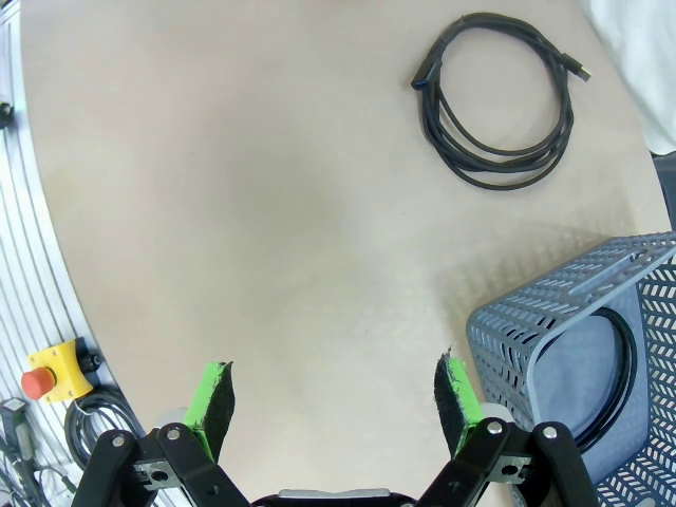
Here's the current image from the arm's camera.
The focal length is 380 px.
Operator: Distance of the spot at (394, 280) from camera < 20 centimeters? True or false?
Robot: false
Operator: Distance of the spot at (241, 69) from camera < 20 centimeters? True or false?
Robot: false
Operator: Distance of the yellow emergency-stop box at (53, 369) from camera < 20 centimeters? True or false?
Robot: false
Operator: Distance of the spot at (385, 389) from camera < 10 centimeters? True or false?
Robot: false
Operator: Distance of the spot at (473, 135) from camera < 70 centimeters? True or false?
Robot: true
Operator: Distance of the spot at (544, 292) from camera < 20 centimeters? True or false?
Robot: false
